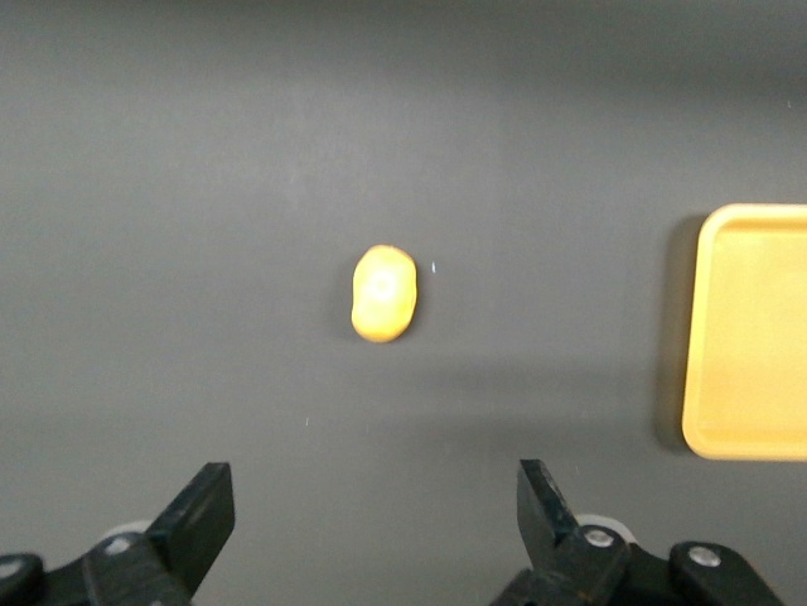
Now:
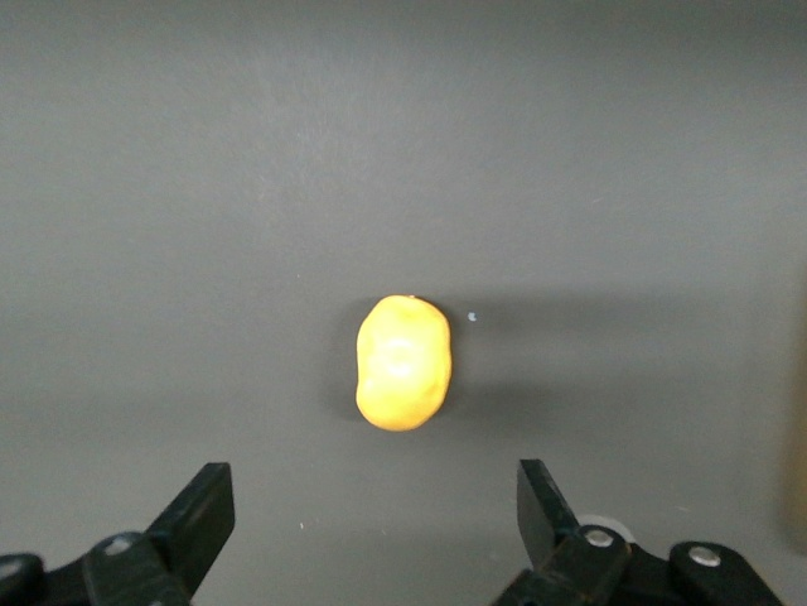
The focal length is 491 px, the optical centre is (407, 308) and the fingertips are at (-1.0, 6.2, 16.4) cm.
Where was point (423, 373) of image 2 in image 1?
[398, 297]
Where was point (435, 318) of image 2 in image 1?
[407, 260]
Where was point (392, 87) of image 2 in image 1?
[383, 110]
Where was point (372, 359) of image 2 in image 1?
[363, 287]
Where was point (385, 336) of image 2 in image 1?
[372, 271]
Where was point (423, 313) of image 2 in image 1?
[399, 257]
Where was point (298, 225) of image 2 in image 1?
[316, 201]
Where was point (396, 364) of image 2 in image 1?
[379, 290]
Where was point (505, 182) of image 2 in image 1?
[456, 175]
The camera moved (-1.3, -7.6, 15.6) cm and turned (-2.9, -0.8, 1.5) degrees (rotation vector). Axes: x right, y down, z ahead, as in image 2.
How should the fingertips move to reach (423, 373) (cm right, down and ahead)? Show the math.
Match in image 1: (398, 297)
Lens distortion: small
With the camera's turn undone = (398, 297) rotated by (2.9, 0.8, -1.5) degrees = (404, 272)
Parallax in y = 272 - 373 = -101 px
Pixels from centre = 272 - 308 = -36 px
Depth = (focal length · move down - pixels from centre · move ahead) / parallax = (491 · (-7.6) - (-36) · 15.6) / (-101) = (-3731.6 - (-561.6)) / (-101) = -3170 / (-101) = 31.4 cm
Right of the camera = (x - centre x) · depth / focal length = (423 - 407) · 31.4 / 491 = 1.0 cm
Down from the camera = (y - centre y) · depth / focal length = (373 - 308) · 31.4 / 491 = 4.2 cm
Offset = (right, down, depth) - fingertips = (1.0, 4.2, 31.4) - (-1.0, 6.2, 16.4) = (2.0, -2.0, 15.0) cm
Would the fingertips close on that exact spot? no
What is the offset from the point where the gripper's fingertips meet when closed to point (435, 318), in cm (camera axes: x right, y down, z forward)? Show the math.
Match in image 1: (407, 260)
Lens distortion: small
With the camera's turn undone = (407, 260) rotated by (2.9, 0.8, -1.5) degrees = (412, 235)
Parallax in y = 235 - 318 = -83 px
Pixels from centre = 235 - 308 = -73 px
Depth = (focal length · move down - pixels from centre · move ahead) / parallax = (491 · (-7.6) - (-73) · 15.6) / (-83) = (-3731.6 - (-1138.8)) / (-83) = -2592.8 / (-83) = 31.2 cm
Right of the camera = (x - centre x) · depth / focal length = (435 - 407) · 31.2 / 491 = 1.8 cm
Down from the camera = (y - centre y) · depth / focal length = (318 - 308) · 31.2 / 491 = 0.6 cm
Offset = (right, down, depth) - fingertips = (1.8, 0.6, 31.2) - (-1.0, 6.2, 16.4) = (2.8, -5.6, 14.8) cm
Would the fingertips close on that exact spot? no
